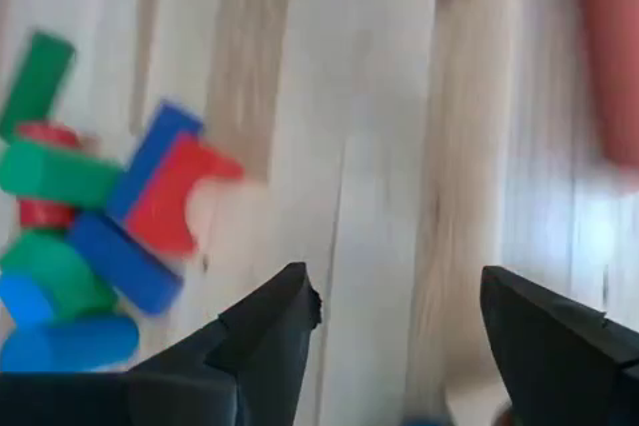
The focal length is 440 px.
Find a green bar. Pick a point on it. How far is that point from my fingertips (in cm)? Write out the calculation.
Where the fingertips would meet: at (402, 280), depth ≈ 10.9 cm
Green bar: at (48, 56), depth ≈ 27.4 cm
Ahead = object depth - fingertip depth = 27.4 - 10.9 = 16.5 cm
Right of the fingertips ≈ -20.9 cm
Down from the fingertips ≈ -11.4 cm
Distance = sqrt(ahead^2 + right^2 + down^2) = sqrt(16.5^2 + (-20.9)^2 + (-11.4)^2) = 29.0 cm
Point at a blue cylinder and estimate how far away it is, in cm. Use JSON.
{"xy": [75, 346], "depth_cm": 21.4}
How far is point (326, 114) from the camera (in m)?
0.248
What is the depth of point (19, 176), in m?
0.213
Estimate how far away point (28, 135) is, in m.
0.252
